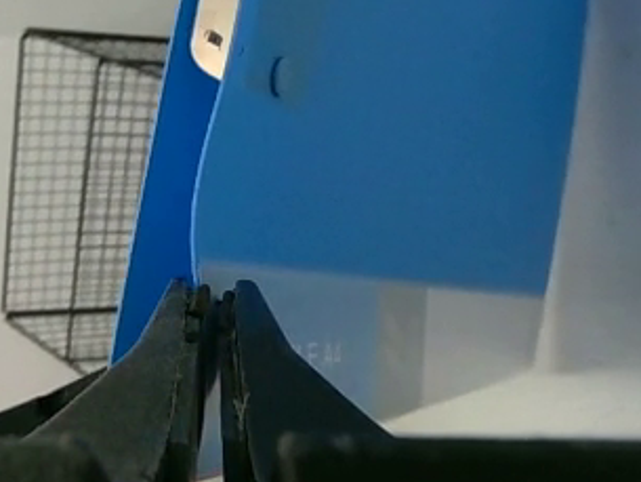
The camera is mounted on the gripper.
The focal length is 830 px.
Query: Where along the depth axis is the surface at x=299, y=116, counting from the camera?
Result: The camera is 18.3 cm from the surface at x=299, y=116.
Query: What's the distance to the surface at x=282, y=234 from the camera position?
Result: It's 18.3 cm away.
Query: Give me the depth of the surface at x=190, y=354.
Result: I'd say 10.5 cm.
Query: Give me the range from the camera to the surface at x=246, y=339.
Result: It's roughly 11.1 cm from the lens.
